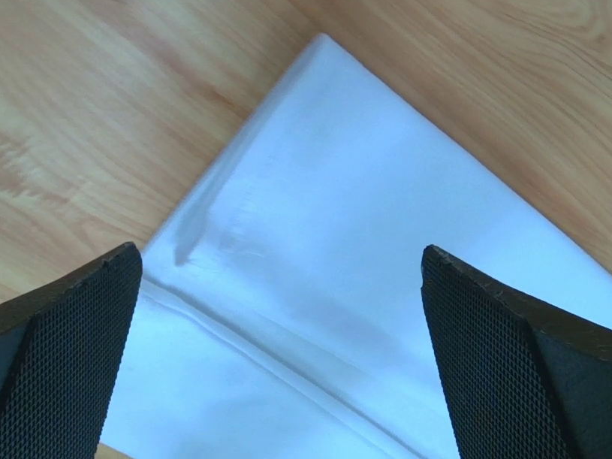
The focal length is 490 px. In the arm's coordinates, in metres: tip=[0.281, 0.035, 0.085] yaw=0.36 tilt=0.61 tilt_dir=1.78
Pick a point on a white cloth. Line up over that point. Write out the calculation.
White cloth: at (280, 360)
Going straight down, the gripper lands at: (263, 188)
Offset right in the picture ≈ 0.010 m
Offset up in the picture ≈ -0.093 m
Picture right, in the arm's axes = (cos(yaw), sin(yaw)) = (cos(0.36), sin(0.36)) = (0.936, 0.352)
Picture up, in the arm's axes = (-sin(yaw), cos(yaw)) = (-0.352, 0.936)
Move = offset right · picture right + offset up · picture up = 0.010 · (0.936, 0.352) + (-0.093) · (-0.352, 0.936) = (0.042, -0.084) m
New position = tip + move = (0.281, 0.035) + (0.042, -0.084) = (0.323, -0.049) m
Length of the move = √(0.042² + (-0.084)²) = 0.094 m
Already lined up (within 0.02 m)? 0.094 ≥ 0.02, so no
